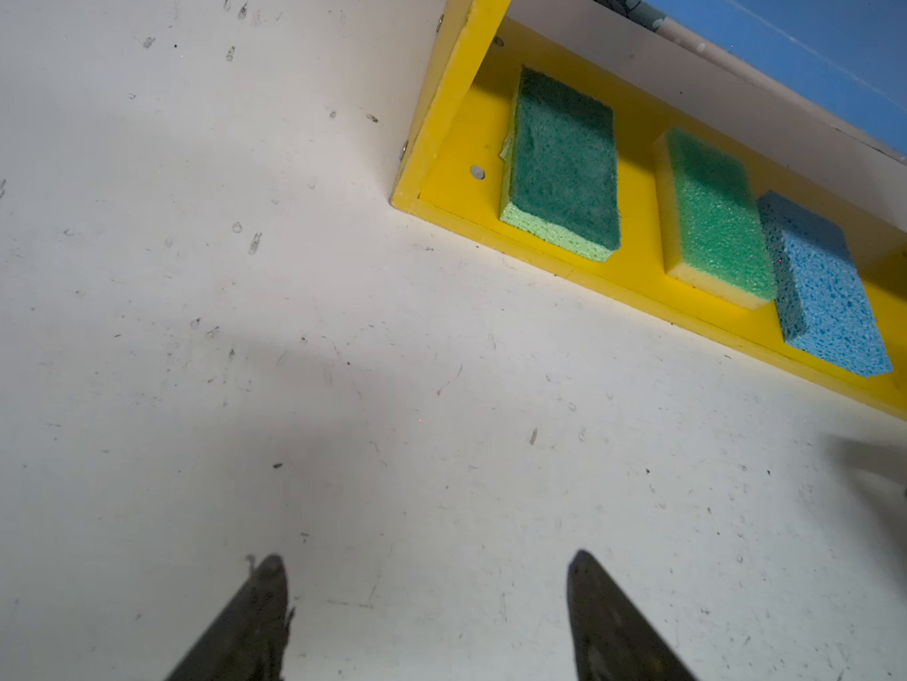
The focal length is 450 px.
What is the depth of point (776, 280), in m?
0.32
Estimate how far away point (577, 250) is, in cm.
25.9
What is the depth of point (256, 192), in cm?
22.3
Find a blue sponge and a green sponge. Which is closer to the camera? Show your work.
Blue sponge: at (823, 305), depth ≈ 30.8 cm
Green sponge: at (559, 146), depth ≈ 27.0 cm
Depths: 27.0 < 30.8
Closer to the camera: green sponge
